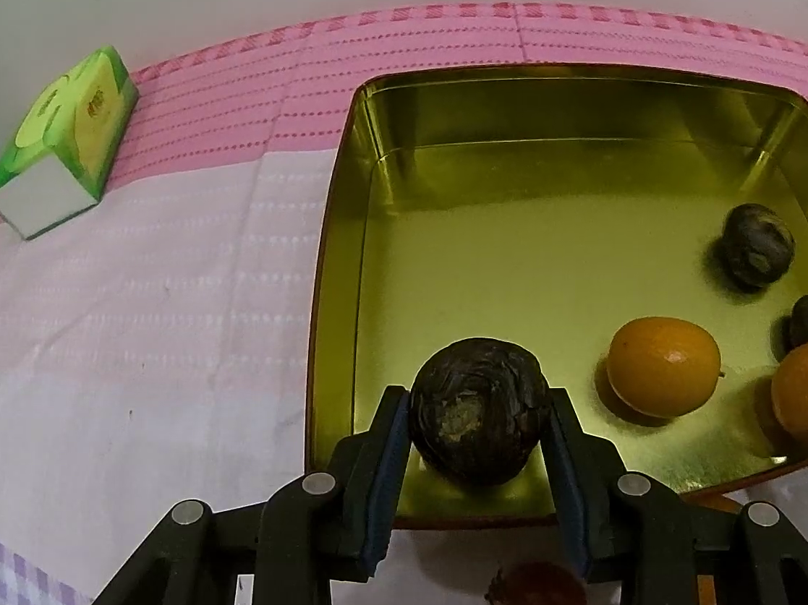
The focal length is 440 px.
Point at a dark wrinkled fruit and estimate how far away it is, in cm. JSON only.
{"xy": [480, 395], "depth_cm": 10.4}
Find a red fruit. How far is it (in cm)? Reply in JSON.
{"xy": [537, 598], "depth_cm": 10.5}
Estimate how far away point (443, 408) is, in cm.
10.5
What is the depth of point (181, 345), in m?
0.170
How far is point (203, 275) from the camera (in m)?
0.188
